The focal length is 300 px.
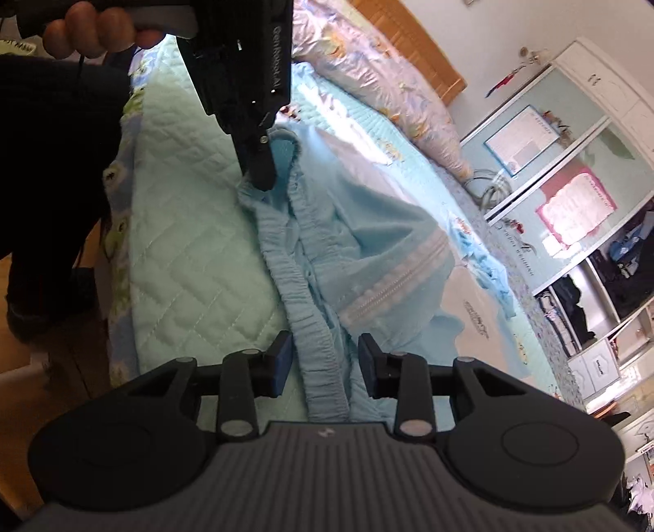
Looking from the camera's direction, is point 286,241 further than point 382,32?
No

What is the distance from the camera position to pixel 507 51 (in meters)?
1.577

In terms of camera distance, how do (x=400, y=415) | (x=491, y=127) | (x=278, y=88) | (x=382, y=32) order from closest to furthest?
(x=400, y=415) → (x=278, y=88) → (x=382, y=32) → (x=491, y=127)

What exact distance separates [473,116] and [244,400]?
2.774m

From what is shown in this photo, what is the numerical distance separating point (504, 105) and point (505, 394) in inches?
117.12

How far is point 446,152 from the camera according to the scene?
1.349 m

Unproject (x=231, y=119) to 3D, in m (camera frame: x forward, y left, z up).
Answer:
(0.162, 0.057, 0.087)

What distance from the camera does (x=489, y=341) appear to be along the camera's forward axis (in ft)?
1.179

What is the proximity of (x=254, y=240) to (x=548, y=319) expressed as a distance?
2.601m

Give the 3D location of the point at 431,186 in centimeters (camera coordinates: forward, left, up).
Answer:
(79.2, -28.6, 21.5)

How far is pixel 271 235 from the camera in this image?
0.182 m

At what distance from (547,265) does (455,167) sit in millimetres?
1266

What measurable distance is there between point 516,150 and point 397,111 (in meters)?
1.829

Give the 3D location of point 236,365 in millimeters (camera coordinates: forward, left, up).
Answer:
(85, 27, -30)

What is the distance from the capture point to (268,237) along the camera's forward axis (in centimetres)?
18.0

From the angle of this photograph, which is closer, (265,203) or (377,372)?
(377,372)

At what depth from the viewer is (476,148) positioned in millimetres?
2384

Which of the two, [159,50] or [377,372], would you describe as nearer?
[377,372]

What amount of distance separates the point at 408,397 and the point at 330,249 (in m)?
0.134

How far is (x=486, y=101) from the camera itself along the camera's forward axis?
204.3cm

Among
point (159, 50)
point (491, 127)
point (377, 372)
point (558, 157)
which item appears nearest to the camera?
point (377, 372)

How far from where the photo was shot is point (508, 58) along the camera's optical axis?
1.646 metres

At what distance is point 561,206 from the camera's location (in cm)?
187.5
